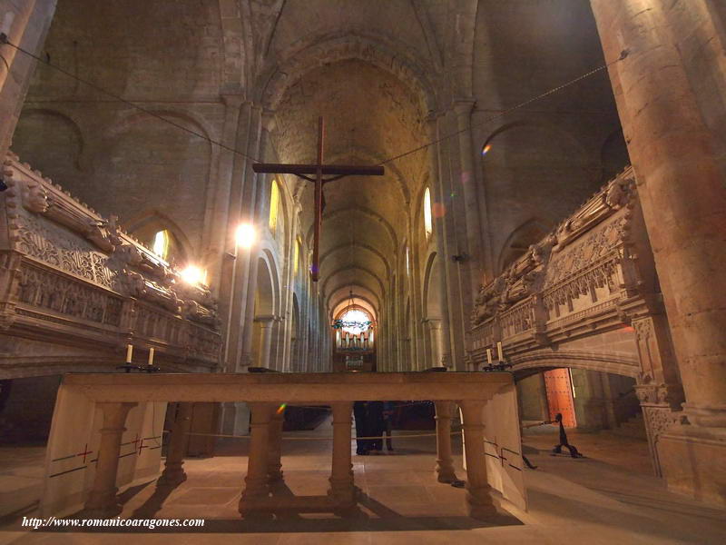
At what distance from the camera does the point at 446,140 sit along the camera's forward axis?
39.9 feet

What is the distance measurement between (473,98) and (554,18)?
3.56 metres

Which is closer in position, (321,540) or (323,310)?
(321,540)

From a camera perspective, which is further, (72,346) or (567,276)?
(567,276)

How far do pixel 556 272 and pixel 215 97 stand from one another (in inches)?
440

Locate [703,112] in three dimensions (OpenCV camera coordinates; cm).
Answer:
(377, -177, 425)

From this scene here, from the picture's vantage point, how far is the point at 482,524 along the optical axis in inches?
109

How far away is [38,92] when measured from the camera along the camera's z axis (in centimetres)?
1157

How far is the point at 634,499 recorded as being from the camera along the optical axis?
357 cm

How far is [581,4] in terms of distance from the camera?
1201cm

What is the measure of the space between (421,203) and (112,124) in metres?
11.2

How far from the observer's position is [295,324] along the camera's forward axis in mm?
20656

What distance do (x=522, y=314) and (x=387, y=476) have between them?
4.69 meters

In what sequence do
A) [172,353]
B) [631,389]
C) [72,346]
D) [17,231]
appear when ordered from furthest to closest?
1. [631,389]
2. [172,353]
3. [72,346]
4. [17,231]

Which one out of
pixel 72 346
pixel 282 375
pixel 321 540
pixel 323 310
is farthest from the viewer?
pixel 323 310

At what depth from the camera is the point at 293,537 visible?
257 cm

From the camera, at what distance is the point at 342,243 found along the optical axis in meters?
27.5

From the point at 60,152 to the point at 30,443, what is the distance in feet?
27.5

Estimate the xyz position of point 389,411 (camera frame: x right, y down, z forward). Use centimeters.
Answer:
(61, 317, 880)

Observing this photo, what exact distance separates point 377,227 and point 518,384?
13.9 meters

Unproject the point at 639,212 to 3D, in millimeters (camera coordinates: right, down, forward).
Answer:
(3320, -725, 4613)

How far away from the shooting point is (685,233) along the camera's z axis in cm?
379
